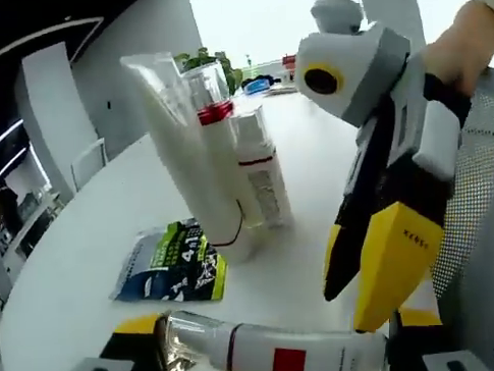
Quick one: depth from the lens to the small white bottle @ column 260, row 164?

6.4 inches

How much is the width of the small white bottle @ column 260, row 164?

1.1 inches

